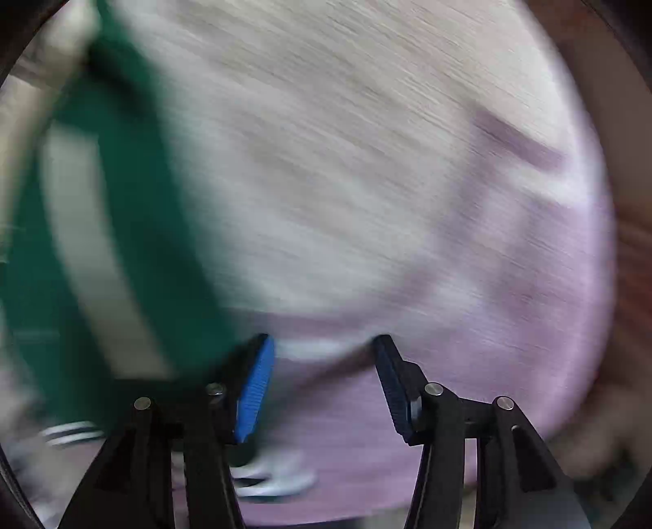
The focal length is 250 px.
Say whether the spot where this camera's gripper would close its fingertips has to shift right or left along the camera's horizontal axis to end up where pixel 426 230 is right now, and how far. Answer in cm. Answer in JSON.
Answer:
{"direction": "right", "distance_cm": 4.1}

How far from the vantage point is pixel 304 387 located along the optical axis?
0.123 meters

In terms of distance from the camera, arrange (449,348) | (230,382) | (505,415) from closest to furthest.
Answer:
(505,415), (230,382), (449,348)

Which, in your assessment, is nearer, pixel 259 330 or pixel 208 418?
pixel 208 418

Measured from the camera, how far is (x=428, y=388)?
7.6 centimetres

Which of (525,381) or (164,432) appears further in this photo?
(525,381)

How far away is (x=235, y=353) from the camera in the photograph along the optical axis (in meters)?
0.114

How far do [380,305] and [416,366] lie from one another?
0.100ft

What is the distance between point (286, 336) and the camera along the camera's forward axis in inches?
4.37

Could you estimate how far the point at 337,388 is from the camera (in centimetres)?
12.4

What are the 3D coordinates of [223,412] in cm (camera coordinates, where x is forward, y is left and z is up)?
(6.8, 3.2, -4.4)

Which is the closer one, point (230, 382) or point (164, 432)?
point (164, 432)

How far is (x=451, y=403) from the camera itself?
0.217 ft

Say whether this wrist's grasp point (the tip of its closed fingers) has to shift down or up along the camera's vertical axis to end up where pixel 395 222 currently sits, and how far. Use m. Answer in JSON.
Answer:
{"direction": "up", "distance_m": 0.057}

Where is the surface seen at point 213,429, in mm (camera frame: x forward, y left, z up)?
(57, 32, -44)

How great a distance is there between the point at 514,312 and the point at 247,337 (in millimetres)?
143

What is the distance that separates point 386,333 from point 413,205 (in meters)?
0.058

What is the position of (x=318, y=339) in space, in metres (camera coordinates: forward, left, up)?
(0.112, 0.002, -0.029)

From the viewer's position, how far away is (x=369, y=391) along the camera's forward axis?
0.126 m

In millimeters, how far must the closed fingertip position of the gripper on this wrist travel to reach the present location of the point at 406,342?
42

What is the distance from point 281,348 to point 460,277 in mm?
89

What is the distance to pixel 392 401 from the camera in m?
0.085

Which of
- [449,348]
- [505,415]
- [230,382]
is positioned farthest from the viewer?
[449,348]

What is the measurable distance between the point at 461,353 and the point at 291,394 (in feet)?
0.314

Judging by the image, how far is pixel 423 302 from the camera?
0.106 m

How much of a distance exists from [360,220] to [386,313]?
43 millimetres

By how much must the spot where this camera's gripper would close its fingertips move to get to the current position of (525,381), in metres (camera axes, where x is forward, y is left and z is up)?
(0.006, -0.155, -0.045)
